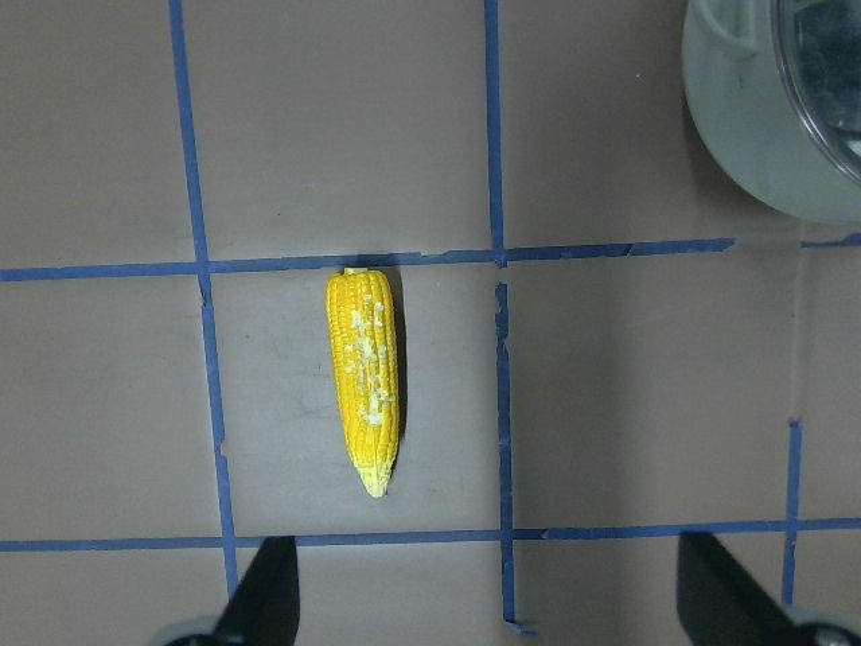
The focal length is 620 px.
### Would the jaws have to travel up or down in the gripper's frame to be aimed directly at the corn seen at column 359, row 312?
up

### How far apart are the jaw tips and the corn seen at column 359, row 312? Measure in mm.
308

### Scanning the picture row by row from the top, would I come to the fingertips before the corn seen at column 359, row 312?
no

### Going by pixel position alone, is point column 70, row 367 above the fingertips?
yes

